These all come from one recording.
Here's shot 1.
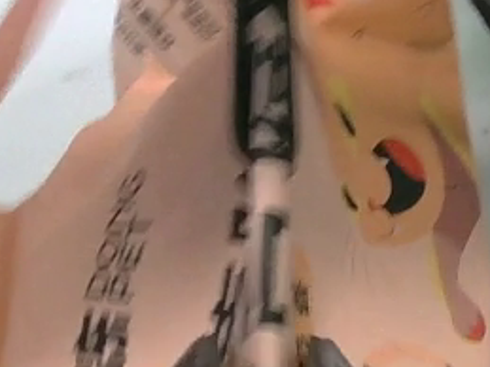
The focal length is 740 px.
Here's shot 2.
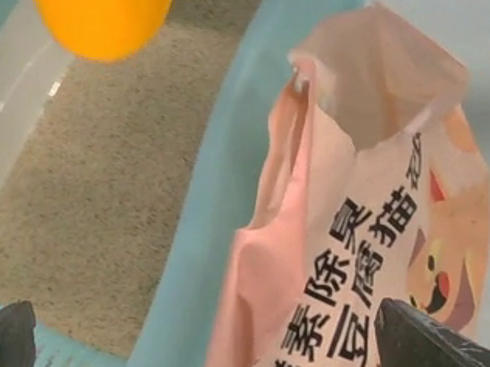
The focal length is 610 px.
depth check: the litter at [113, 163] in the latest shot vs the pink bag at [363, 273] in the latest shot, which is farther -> The litter.
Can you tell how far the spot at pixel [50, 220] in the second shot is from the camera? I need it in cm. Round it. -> 56 centimeters.
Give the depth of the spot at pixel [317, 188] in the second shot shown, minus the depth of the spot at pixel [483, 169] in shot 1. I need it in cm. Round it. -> -6 centimeters.
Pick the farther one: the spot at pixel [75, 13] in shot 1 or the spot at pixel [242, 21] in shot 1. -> The spot at pixel [75, 13] in shot 1.
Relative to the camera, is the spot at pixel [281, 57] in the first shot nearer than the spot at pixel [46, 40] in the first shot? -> Yes.
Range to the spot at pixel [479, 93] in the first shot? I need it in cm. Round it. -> 31 centimeters.
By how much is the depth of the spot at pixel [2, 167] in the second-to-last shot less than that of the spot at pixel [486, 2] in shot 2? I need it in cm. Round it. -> 19 centimeters.
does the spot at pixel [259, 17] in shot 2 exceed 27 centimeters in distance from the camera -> Yes.
